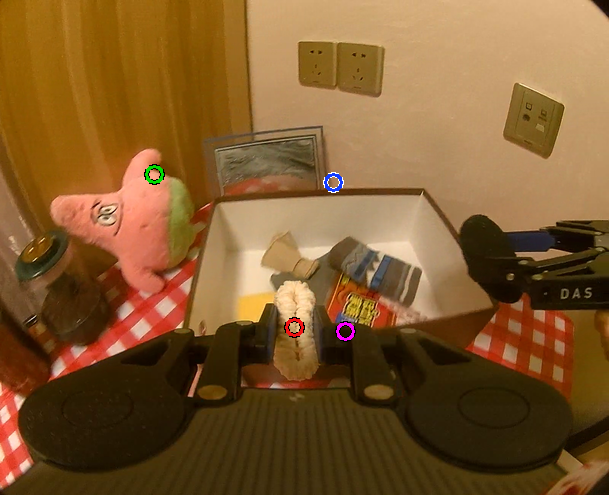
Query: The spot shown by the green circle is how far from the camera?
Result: The spot shown by the green circle sits about 41.1 cm away.
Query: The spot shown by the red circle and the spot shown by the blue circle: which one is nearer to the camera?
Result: The spot shown by the red circle sits closer.
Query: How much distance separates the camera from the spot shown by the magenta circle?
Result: Somewhere near 10.3 cm.
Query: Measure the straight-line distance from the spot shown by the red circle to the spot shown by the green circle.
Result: About 38.9 cm, straight-line.
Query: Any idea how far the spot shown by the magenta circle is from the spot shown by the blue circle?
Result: About 50.6 cm.
